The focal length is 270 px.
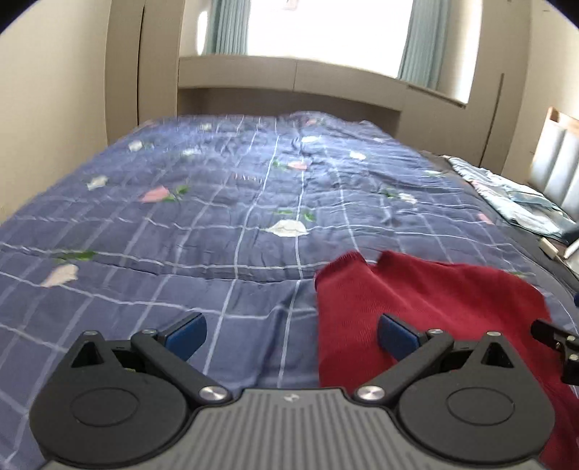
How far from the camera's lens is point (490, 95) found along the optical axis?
1.250 meters

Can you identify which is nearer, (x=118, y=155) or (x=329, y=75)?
(x=118, y=155)

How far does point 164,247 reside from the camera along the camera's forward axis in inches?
11.20

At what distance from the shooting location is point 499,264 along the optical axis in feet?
1.047

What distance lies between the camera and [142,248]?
27.4cm

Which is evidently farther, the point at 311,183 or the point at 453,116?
the point at 453,116

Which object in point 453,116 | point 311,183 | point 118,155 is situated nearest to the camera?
point 311,183

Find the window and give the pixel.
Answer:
(325, 28)

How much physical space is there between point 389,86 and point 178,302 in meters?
1.650

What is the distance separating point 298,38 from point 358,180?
1734 mm

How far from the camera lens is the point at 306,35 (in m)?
1.486

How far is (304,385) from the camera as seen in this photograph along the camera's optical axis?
176 mm

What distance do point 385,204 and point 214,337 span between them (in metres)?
0.343

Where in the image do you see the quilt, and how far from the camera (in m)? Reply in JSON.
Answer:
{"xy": [216, 216], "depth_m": 0.350}

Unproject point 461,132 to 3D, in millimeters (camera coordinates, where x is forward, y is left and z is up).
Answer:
(1447, -1171, 813)

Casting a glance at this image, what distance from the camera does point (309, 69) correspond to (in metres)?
1.273

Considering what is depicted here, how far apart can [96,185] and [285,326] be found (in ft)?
1.450

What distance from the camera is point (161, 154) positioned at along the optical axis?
0.545 meters

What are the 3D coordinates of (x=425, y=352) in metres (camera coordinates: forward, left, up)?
(0.078, -0.045, -0.034)
